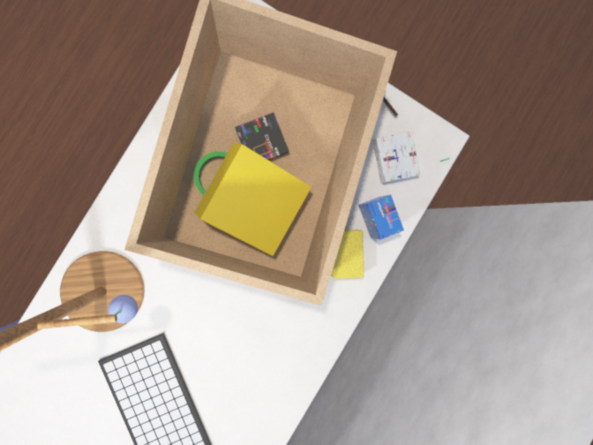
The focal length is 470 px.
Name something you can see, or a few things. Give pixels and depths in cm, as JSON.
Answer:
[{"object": "box", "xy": [396, 156], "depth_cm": 90.1}, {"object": "sponge", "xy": [349, 256], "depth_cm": 88.7}]

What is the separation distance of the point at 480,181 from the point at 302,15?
97.8cm

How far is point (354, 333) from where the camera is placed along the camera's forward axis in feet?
5.84

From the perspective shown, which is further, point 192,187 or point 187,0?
point 187,0

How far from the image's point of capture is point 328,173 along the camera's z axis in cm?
91.6

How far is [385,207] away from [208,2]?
44.7 centimetres

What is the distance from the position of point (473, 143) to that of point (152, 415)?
1.59 meters

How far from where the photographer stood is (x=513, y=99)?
192.1 centimetres

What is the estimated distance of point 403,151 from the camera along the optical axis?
902 millimetres

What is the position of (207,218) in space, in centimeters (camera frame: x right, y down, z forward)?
(-15.1, -0.7, 79.0)

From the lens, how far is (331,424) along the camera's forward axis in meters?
1.50

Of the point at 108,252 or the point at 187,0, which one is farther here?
the point at 187,0

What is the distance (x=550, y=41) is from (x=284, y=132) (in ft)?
5.22

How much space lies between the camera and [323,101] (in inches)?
35.97

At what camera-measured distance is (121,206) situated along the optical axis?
2.895 feet

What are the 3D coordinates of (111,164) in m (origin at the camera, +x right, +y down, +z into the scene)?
(-0.706, -0.220, 1.774)

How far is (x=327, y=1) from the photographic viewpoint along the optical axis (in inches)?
72.66
